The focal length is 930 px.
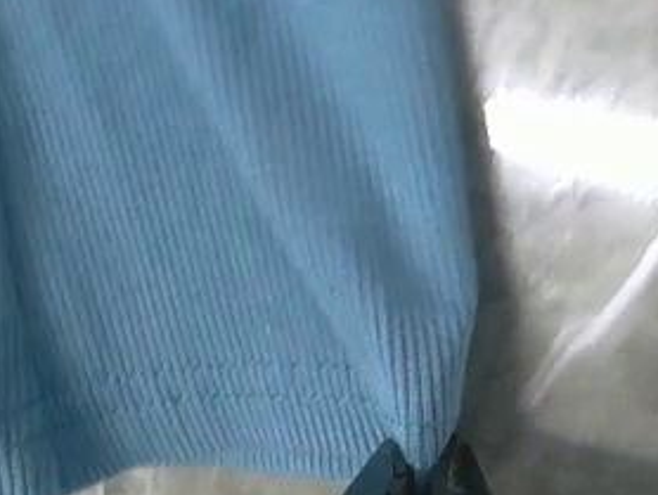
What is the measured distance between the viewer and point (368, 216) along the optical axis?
0.441ft

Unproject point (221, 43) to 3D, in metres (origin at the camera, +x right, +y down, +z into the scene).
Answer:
(-0.015, -0.029, 0.139)

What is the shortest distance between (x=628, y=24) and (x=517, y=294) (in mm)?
41

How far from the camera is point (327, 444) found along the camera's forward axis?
0.15m

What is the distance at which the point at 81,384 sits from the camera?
0.552ft

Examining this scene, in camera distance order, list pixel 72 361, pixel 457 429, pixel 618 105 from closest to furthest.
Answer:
1. pixel 618 105
2. pixel 457 429
3. pixel 72 361

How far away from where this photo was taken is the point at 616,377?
129 millimetres

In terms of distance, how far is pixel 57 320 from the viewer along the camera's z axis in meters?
0.17

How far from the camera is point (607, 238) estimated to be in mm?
124

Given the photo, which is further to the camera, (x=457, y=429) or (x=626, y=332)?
(x=457, y=429)

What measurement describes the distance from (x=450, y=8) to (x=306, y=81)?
0.90 inches

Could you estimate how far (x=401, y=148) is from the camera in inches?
5.13

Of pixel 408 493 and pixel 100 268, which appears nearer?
pixel 408 493

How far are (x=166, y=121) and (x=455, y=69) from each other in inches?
1.92

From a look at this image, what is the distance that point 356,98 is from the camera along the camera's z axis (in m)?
0.13

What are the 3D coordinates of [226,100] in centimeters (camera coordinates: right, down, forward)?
(-1.4, -2.1, 14.0)

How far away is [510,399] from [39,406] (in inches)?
3.26

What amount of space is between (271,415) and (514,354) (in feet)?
0.14

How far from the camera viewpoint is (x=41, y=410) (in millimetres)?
168

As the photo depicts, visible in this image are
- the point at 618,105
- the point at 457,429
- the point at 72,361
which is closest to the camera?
the point at 618,105

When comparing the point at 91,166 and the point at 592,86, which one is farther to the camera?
the point at 91,166

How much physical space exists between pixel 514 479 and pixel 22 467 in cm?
8.4

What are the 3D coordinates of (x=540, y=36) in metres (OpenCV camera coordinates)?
(0.028, -0.027, 0.121)
